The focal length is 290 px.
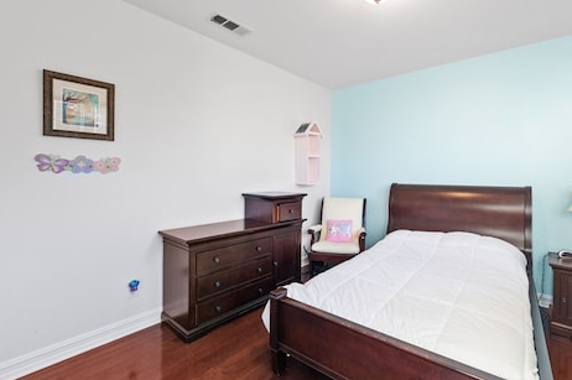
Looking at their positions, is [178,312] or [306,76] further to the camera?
[306,76]

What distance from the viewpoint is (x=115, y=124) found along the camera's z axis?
243 centimetres

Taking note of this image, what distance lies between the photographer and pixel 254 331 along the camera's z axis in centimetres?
255

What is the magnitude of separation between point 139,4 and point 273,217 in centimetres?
214

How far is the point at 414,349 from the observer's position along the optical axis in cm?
135

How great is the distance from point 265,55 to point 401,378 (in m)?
3.12

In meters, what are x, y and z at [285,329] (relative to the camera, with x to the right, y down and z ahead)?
(0.02, 0.90, 1.95)

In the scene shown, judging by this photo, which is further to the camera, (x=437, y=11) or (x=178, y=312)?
(x=178, y=312)

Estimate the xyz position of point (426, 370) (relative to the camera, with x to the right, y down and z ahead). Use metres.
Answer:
(0.66, 0.83, 1.32)

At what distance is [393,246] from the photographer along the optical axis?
280 centimetres

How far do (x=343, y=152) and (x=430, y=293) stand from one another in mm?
2762

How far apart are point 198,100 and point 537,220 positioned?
3.54m

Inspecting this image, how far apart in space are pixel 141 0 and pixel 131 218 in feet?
5.66

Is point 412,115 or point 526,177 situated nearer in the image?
point 526,177

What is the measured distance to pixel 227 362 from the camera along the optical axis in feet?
7.14

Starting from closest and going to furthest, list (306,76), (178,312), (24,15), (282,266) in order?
1. (24,15)
2. (178,312)
3. (282,266)
4. (306,76)

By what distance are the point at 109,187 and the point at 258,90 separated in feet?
5.89

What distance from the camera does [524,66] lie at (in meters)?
2.62

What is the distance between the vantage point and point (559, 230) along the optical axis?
8.29 feet

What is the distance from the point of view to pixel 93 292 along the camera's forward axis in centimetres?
242

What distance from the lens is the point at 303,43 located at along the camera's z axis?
2908mm

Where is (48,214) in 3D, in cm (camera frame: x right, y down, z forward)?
(-157, 16, 221)

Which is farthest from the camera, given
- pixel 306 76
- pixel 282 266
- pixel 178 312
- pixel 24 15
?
pixel 306 76
